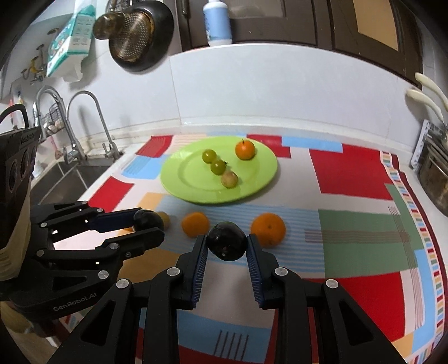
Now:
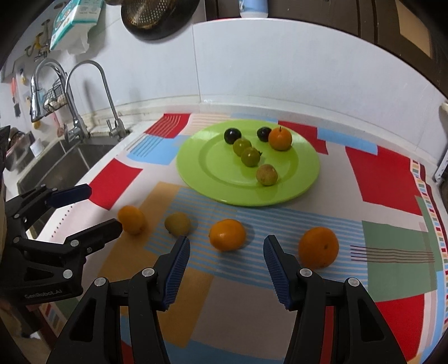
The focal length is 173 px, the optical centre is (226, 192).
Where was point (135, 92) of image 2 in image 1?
[125, 118]
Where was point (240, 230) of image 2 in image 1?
[205, 221]
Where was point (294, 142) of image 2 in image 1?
[258, 151]
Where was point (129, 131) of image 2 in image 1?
[122, 152]
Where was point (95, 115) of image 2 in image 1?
[90, 139]
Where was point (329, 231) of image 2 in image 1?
[275, 215]
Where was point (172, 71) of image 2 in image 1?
[156, 99]
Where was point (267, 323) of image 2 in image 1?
[228, 292]
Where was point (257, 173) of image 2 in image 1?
[221, 179]
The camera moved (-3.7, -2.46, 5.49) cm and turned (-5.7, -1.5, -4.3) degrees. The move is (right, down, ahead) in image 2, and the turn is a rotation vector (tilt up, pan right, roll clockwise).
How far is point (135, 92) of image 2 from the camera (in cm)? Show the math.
In image 1: (125, 118)
Lens distortion: too large to triangulate
Depth by eye ≈ 39.6 cm
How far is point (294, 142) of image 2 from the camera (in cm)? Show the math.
In image 1: (258, 151)
Lens distortion: too large to triangulate
Depth by eye ≈ 27.2 cm
